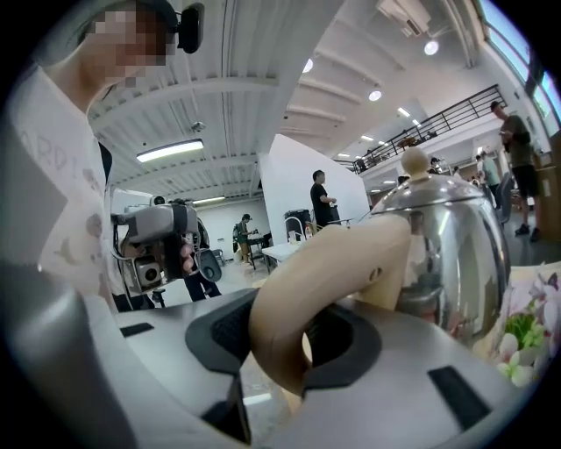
> Which is closest to the camera between the spot at pixel (342, 189) and the spot at pixel (297, 231)?
a) the spot at pixel (342, 189) b) the spot at pixel (297, 231)
b) the spot at pixel (297, 231)
> Which sits in front relative to the camera, the spot at pixel (257, 161) or the spot at pixel (244, 126)?
a) the spot at pixel (257, 161) b) the spot at pixel (244, 126)
b) the spot at pixel (244, 126)
> Give the depth of the spot at pixel (239, 134) relative to the camera.
a) 70 cm b) 214 cm c) 102 cm d) 148 cm
b) 214 cm
> Which sits in front relative to the camera, the spot at pixel (218, 223) or the spot at pixel (196, 177)?
a) the spot at pixel (196, 177) b) the spot at pixel (218, 223)
a) the spot at pixel (196, 177)
> distance the spot at pixel (257, 161) and the spot at pixel (196, 177)
a) 186 cm b) 41 cm c) 87 cm d) 19 cm
a) 186 cm
